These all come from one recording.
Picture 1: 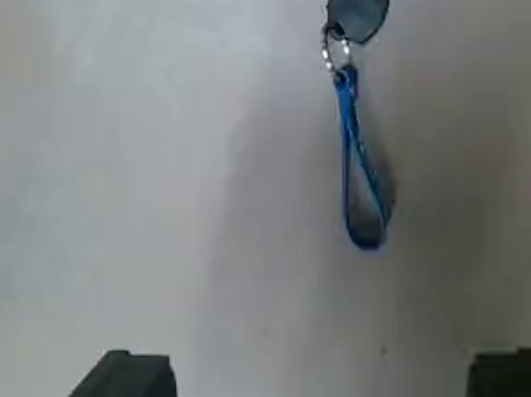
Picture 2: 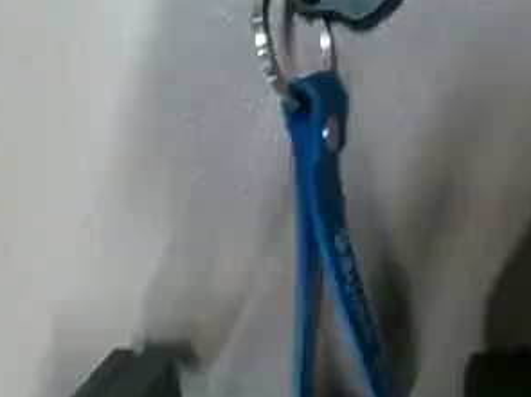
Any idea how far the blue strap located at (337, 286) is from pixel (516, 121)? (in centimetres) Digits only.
5.5
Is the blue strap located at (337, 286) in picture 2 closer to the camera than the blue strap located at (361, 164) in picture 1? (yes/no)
yes
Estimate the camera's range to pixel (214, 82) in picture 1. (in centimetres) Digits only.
35.5
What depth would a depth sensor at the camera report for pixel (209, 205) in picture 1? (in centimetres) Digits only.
37.2
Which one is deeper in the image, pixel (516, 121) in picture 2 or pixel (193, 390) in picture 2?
pixel (193, 390) in picture 2
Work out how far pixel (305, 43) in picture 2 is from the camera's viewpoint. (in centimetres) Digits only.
15.6
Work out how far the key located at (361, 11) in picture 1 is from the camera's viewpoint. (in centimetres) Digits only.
33.6
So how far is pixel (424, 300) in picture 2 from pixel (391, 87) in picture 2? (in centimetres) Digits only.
5.2
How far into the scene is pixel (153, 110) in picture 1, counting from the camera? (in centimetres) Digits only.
36.2
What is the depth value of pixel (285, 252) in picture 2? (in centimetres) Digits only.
16.7
